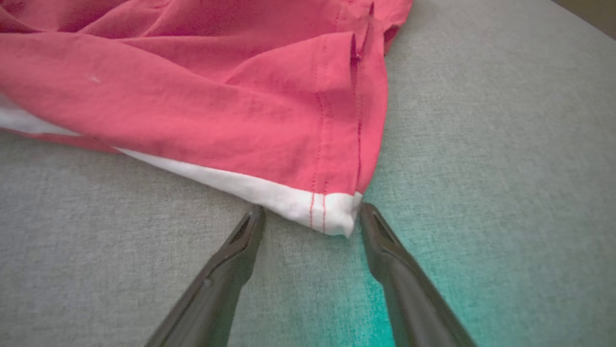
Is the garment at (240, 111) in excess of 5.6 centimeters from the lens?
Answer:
Yes
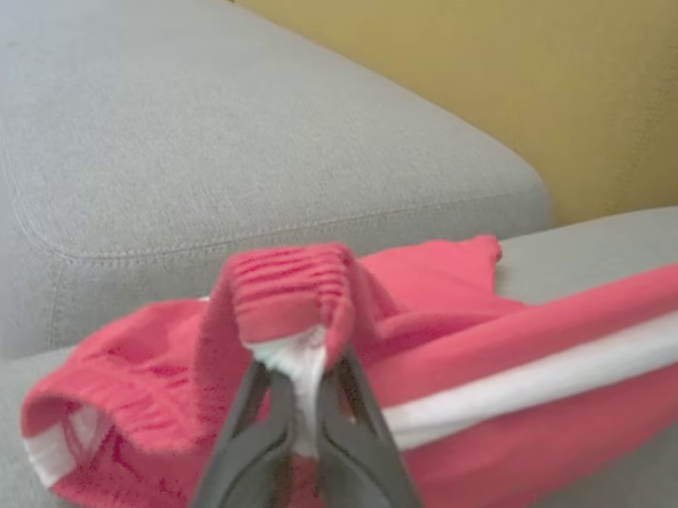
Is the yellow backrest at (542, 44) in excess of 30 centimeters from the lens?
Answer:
Yes
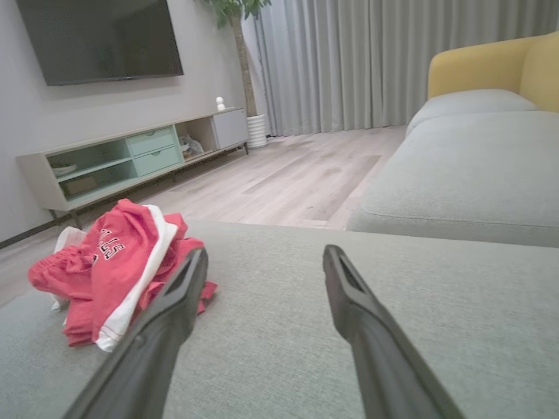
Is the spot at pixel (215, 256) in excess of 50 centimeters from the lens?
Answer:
No
